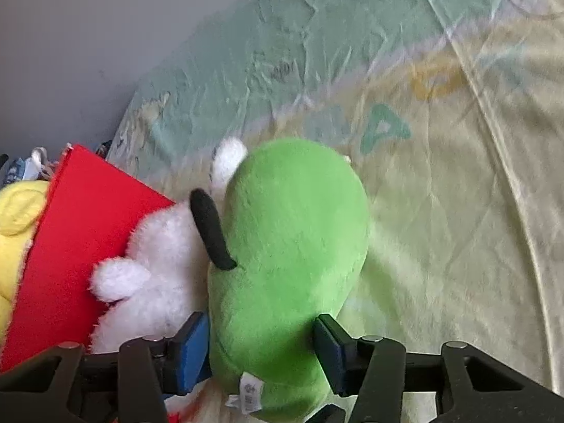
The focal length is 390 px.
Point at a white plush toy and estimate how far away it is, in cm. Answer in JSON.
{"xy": [157, 283], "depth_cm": 19.1}
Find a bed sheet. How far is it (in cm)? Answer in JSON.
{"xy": [489, 74], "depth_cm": 18.3}
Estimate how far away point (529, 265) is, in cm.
13.5
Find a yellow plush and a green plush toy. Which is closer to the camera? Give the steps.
Yellow plush: pixel (4, 228), depth ≈ 18.6 cm
Green plush toy: pixel (288, 244), depth ≈ 12.5 cm
Compare the depths: 12.5 < 18.6
Closer to the camera: green plush toy
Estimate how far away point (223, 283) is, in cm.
12.7
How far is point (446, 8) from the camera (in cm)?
22.6
